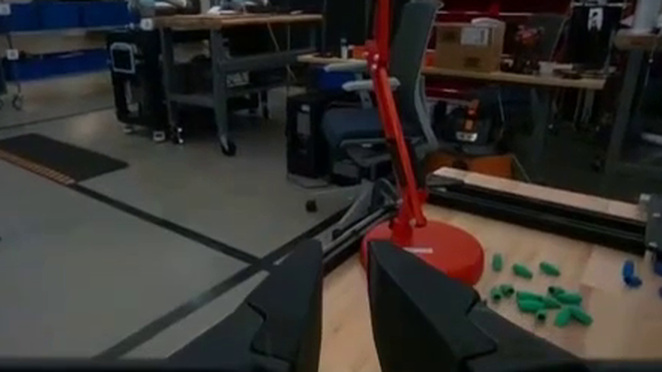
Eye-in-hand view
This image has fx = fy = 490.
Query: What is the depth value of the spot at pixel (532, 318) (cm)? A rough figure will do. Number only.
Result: 51
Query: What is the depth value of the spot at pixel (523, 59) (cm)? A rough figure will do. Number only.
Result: 284
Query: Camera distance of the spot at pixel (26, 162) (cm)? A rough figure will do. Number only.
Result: 364
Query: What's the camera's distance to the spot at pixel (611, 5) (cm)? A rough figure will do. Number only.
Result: 236
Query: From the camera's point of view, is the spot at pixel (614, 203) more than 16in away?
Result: yep
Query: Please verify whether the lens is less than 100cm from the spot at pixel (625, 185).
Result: nope
